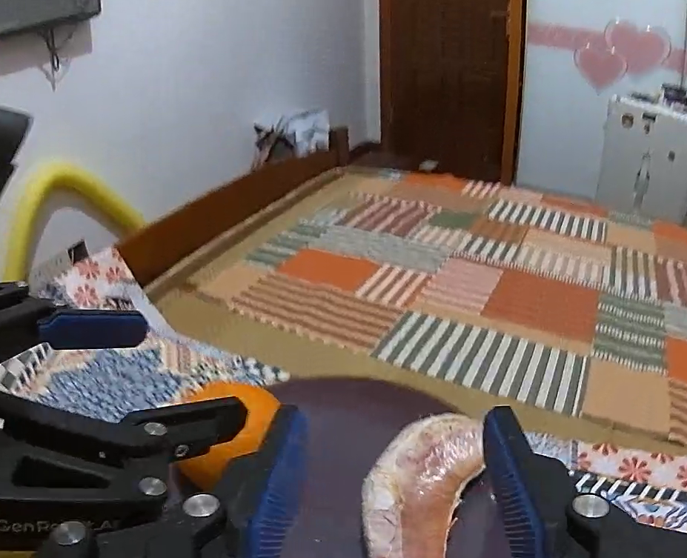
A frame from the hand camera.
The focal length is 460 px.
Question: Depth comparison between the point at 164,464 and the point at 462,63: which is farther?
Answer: The point at 462,63.

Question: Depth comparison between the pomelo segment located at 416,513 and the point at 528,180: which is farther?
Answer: The point at 528,180.

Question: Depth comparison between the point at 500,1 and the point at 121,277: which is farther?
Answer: The point at 500,1.

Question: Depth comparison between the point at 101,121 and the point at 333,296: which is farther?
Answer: The point at 101,121.

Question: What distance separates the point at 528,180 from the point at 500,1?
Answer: ~1.086 meters.

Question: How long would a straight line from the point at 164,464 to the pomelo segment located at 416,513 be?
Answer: ~0.121 meters.

